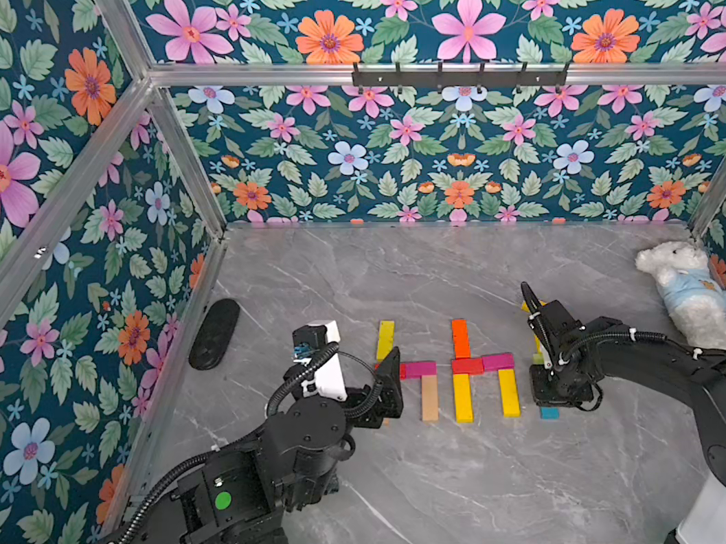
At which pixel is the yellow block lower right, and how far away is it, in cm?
(461, 384), 95.2 cm
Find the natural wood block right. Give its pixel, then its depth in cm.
(430, 384), 95.3 cm
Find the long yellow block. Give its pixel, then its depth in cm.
(387, 332), 102.5 cm
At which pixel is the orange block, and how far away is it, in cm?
(461, 334), 102.6 cm
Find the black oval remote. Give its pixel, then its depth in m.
(210, 345), 0.980 m
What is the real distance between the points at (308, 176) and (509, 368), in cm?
62.1
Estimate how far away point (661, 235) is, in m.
1.21
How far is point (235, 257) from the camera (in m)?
1.18
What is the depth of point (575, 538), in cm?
79.6
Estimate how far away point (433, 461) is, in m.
0.88
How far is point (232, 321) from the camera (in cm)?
103.4
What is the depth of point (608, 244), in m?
1.19
